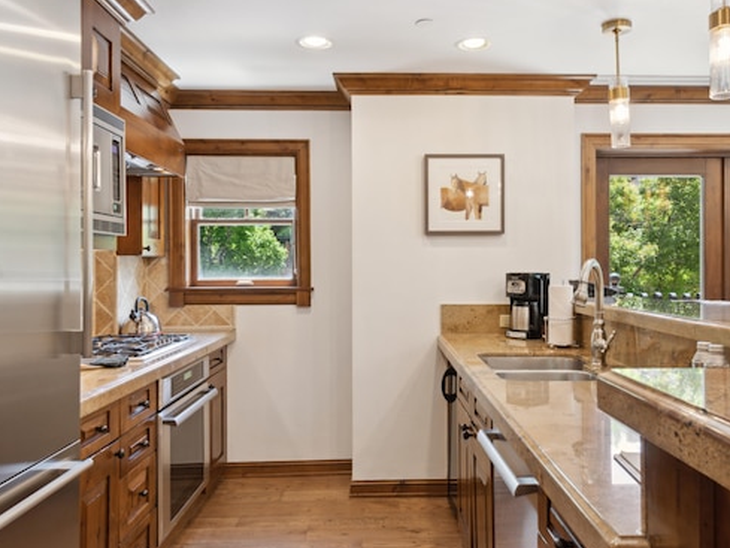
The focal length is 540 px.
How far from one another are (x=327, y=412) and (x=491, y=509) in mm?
2048

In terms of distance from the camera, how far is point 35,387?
1.26 m

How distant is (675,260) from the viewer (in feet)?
11.9

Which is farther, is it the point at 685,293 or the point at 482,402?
the point at 685,293

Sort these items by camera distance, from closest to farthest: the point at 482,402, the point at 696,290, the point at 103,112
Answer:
the point at 482,402 → the point at 103,112 → the point at 696,290

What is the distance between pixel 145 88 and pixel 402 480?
2.69 metres

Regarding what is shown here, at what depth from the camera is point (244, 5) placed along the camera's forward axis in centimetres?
243

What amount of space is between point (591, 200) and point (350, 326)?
1.77m

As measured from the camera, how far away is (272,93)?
141 inches

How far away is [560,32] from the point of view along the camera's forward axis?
8.55ft

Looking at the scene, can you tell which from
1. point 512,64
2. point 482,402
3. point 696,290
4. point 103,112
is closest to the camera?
point 482,402

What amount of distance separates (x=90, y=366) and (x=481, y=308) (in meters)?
2.08

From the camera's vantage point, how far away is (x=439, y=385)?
128 inches

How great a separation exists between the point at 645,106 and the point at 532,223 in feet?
3.79

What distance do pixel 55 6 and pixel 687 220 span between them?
3.73 meters

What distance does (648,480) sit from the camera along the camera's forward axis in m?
0.67

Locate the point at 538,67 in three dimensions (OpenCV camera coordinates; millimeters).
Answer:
(991, -1175, 3062)

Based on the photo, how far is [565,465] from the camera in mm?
1015

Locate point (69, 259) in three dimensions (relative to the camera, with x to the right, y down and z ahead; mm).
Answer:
(-730, -37, 1398)

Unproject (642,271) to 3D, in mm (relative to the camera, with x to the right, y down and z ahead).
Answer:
(1918, -20, 3653)

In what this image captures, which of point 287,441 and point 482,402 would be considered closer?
point 482,402

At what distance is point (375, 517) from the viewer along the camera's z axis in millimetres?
2936
